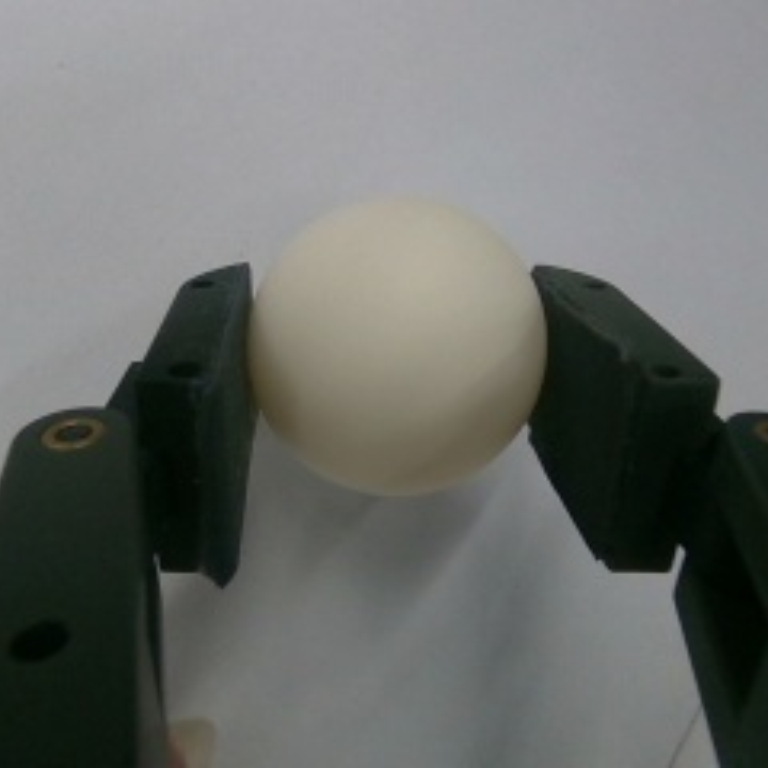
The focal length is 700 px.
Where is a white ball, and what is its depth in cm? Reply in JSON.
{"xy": [398, 337], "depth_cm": 8.2}
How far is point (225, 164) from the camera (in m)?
0.138
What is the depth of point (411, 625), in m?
0.111
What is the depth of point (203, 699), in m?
0.102
